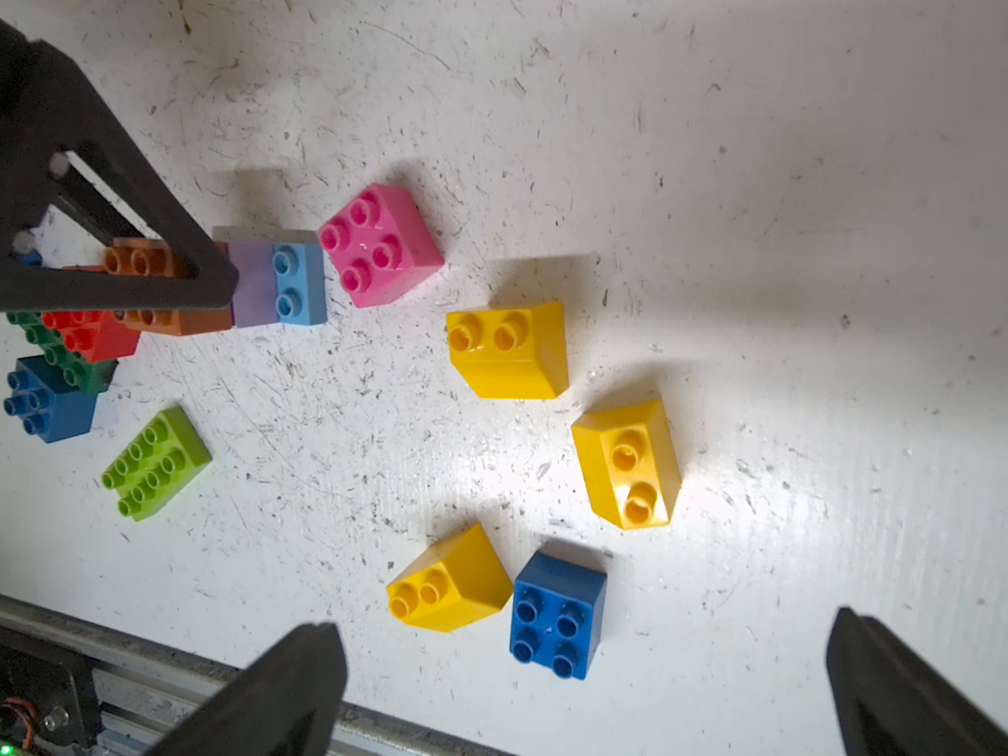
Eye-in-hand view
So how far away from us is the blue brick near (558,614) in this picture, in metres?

About 0.185 m

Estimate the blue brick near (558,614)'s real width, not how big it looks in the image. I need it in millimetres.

About 34 mm

